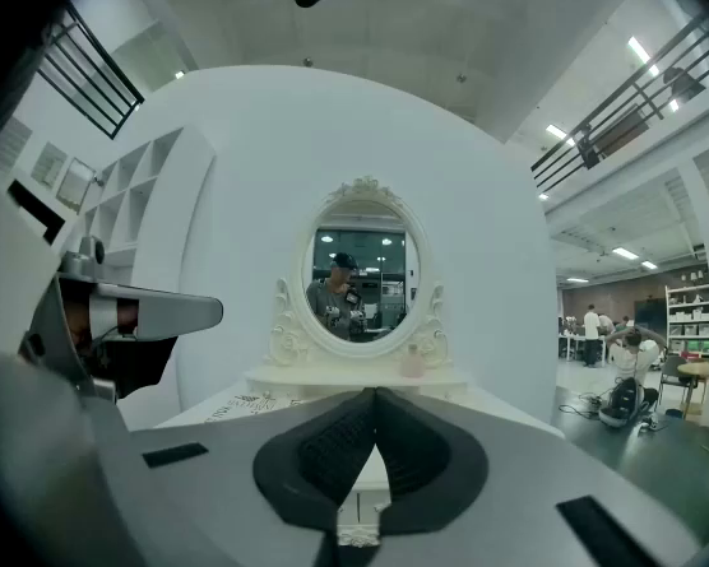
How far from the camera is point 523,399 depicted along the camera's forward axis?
616mm

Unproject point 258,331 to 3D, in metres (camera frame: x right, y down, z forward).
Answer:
(-0.355, 0.173, 0.662)

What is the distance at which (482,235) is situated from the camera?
2.424 ft

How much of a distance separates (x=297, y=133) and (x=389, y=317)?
3.154 feet

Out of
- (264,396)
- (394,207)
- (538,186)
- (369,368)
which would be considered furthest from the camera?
(538,186)

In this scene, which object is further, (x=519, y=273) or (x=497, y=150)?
(x=497, y=150)

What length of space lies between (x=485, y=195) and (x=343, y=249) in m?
0.744

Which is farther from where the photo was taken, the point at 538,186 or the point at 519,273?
the point at 538,186

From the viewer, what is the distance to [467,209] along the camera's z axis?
2.474 feet

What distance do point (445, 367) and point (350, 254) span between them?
57.2cm

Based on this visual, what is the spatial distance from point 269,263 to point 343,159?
536 millimetres

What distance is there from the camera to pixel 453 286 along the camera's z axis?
69.1 cm

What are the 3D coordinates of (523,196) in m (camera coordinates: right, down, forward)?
(0.950, -0.516, 0.812)

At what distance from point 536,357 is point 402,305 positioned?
0.743 m

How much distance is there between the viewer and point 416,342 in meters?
0.653

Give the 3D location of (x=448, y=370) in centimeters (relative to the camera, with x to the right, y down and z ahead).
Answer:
(34.7, 32.6, 62.7)

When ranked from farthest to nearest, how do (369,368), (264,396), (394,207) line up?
(394,207)
(369,368)
(264,396)

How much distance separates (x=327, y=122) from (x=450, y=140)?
2.146 ft

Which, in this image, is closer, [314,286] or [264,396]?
[264,396]

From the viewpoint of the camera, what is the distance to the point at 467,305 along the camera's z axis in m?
0.682

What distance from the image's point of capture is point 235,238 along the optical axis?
71.4 centimetres

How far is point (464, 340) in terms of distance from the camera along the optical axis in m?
0.658

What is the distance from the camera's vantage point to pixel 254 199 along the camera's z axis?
0.740m
